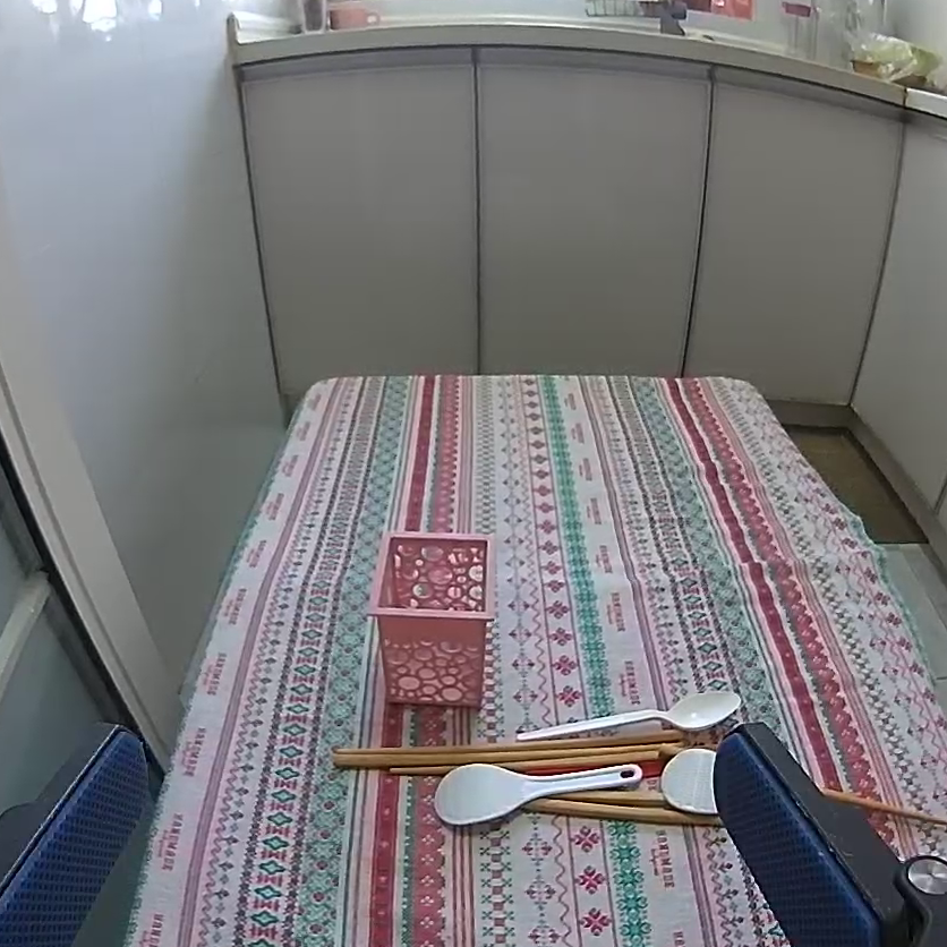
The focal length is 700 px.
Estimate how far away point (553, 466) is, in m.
0.728
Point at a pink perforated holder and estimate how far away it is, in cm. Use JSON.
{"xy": [433, 588], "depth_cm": 49.9}
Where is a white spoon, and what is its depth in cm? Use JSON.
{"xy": [477, 793], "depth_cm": 42.8}
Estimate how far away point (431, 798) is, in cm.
43.4
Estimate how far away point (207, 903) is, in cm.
36.7
